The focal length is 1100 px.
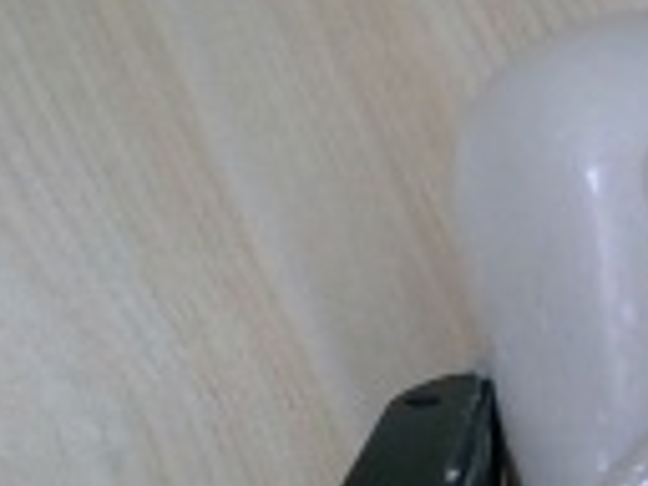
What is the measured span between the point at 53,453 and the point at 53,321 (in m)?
0.016

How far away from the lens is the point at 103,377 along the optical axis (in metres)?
0.142

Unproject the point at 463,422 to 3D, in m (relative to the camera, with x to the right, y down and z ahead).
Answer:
(0.011, 0.015, 0.090)

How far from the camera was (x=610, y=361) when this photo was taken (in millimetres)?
80

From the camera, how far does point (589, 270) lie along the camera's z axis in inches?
3.25

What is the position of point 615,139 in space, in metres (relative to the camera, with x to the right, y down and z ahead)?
(0.022, -0.008, 0.084)

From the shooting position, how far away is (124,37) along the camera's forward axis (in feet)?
0.520

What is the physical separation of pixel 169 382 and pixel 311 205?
1.10 inches

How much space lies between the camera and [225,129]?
15.1 cm

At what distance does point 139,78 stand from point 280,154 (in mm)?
22

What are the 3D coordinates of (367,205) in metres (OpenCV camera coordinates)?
(0.006, -0.005, 0.144)

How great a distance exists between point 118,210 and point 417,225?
0.037 metres

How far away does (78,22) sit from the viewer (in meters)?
0.161

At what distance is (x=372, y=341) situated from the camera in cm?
13.7

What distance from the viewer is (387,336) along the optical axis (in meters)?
0.137

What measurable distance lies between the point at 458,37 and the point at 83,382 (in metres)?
0.064

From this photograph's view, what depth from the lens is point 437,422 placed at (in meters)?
0.090
